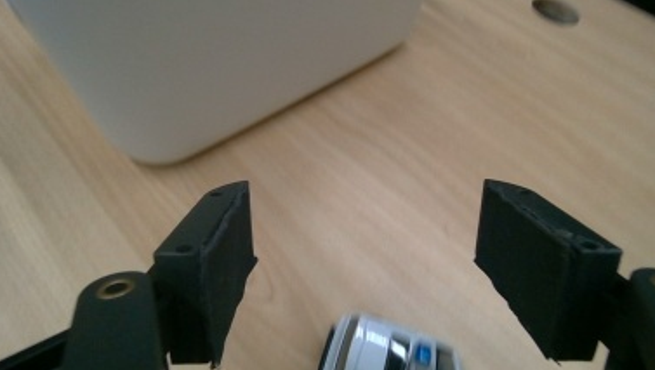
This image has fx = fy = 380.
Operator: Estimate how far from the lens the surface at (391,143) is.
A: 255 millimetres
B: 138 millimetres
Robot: A: 255 millimetres
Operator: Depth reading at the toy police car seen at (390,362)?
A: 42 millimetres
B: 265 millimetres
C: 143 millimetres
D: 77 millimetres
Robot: C: 143 millimetres
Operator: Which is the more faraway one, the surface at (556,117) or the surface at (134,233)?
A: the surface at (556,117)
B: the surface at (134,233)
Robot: A: the surface at (556,117)
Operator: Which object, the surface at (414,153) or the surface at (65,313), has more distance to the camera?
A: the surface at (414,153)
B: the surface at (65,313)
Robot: A: the surface at (414,153)
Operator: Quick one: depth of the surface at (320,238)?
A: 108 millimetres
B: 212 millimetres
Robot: B: 212 millimetres
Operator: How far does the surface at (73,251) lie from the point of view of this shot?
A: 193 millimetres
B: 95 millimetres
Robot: A: 193 millimetres
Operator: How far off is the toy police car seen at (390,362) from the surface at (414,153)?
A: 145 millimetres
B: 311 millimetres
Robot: A: 145 millimetres
